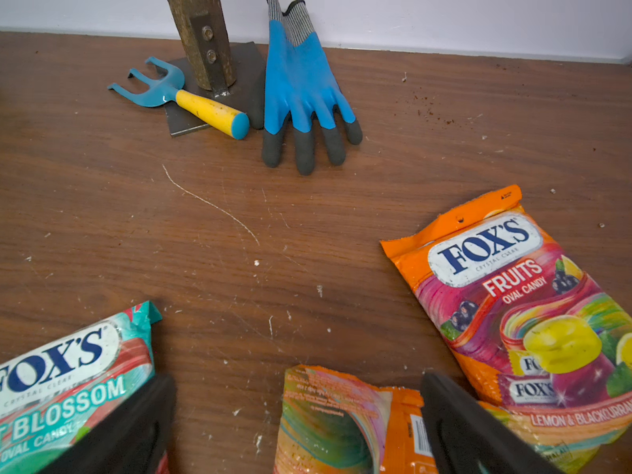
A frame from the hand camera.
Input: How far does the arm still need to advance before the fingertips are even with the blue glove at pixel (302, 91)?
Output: Roughly 11.0 inches.
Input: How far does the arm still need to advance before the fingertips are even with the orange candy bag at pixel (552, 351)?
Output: Roughly 2.5 inches.
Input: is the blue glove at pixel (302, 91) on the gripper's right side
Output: Yes.
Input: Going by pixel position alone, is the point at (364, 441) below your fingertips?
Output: Yes.
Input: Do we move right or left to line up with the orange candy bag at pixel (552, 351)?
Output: Right.
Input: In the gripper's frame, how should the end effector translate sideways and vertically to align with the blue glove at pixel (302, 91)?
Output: Right 0.6 inches, up 3.7 inches.
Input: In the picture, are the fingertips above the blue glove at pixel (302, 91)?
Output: No.
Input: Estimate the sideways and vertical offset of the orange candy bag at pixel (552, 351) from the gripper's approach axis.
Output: Right 6.9 inches, down 2.1 inches.
